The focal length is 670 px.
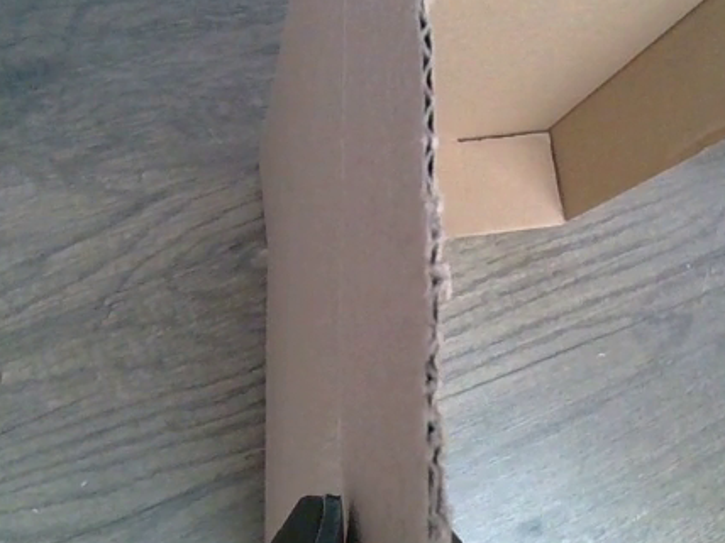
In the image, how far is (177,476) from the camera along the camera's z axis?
0.343m

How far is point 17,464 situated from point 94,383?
0.053m

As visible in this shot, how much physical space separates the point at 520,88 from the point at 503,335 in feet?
0.478

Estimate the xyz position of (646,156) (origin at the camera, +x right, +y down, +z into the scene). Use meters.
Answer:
(0.139, -0.056, 0.326)

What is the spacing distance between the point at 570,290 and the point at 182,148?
0.249 metres

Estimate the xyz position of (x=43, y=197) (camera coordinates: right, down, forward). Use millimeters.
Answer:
(-168, -39, 348)

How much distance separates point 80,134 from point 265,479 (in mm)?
211

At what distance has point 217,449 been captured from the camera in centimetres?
35.0

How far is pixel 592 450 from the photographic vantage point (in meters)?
0.405

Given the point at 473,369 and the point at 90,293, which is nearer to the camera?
the point at 90,293

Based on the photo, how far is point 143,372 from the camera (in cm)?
34.7

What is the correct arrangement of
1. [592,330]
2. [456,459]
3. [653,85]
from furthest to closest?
[592,330] > [456,459] > [653,85]

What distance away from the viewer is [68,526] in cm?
32.6

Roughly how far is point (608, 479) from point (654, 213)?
6.94 inches

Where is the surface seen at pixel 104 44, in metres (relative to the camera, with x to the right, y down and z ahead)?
(-0.143, -0.126, 0.369)

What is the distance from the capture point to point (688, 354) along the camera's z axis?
433 mm

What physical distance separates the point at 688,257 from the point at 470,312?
0.165 m

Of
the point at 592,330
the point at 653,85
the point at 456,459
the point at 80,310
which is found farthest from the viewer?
the point at 592,330

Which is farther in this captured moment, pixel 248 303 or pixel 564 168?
pixel 564 168

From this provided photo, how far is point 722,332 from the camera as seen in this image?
1.450 ft

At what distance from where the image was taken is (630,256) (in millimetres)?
433

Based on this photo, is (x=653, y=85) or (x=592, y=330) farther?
(x=592, y=330)

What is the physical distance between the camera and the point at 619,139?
0.346m
